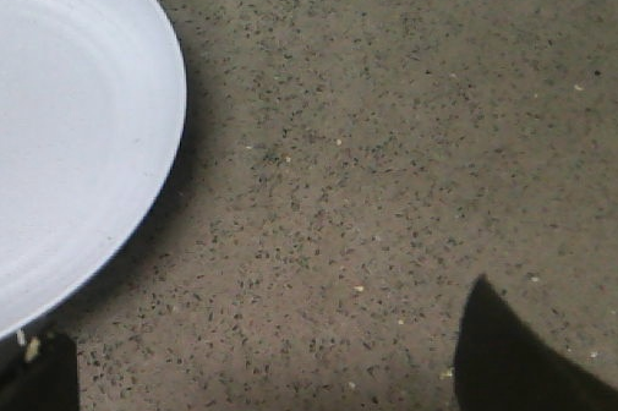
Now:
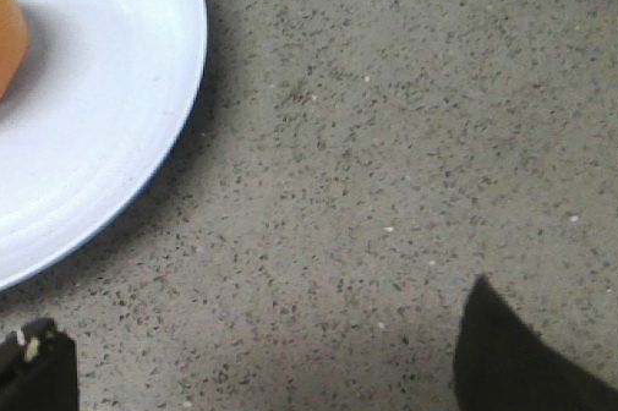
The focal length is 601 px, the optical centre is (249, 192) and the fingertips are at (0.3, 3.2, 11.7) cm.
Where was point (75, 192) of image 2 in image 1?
[54, 251]
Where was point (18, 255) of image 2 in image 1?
out of view
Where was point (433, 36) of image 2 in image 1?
[401, 102]
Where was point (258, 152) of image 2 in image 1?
[234, 211]
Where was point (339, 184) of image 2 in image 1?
[312, 243]
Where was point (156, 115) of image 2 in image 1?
[137, 175]
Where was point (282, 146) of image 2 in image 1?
[257, 206]
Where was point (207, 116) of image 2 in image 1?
[186, 177]
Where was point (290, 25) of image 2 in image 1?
[266, 89]
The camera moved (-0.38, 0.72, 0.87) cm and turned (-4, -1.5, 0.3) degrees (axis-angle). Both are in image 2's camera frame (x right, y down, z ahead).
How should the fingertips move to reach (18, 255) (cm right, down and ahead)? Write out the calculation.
Same point in image 1: out of view, so can't triangulate
Depth by eye ~ 22.6 cm
Right of the camera = (x - centre x) * depth / focal length = (18 - 249) * 22.6 / 601 = -8.7 cm
Down from the camera = (y - centre y) * depth / focal length = (255 - 192) * 22.6 / 601 = 2.4 cm
Offset = (right, down, depth) - fingertips = (-8.7, 2.4, 22.6) - (0.3, 3.2, 11.7) = (-9.0, -0.8, 10.9) cm
Would the fingertips close on that exact spot? no
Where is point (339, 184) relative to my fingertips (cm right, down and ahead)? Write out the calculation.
Same point in image 1: (312, 243)
Lens distortion: small
Without the rotation = (312, 243) rotated by (4, 1.5, -0.3) degrees = (328, 201)
Shift in y = 201 - 184 = 17 px
Pixels from centre = 201 - 192 = 9 px
Depth = (focal length * move down - pixels from centre * move ahead) / shift = (601 * 0.72 - 9 * 0.87) / 17 = (432.72 - 7.83) / 17 = 424.89 / 17 = 25.0 cm
Right of the camera = (x - centre x) * depth / focal length = (339 - 249) * 25.0 / 601 = 3.7 cm
Down from the camera = (y - centre y) * depth / focal length = (184 - 192) * 25.0 / 601 = -0.3 cm
Offset = (right, down, depth) - fingertips = (3.7, -0.3, 25.0) - (0.3, 3.2, 11.7) = (3.4, -3.5, 13.3) cm
Would the fingertips close on that exact spot? no
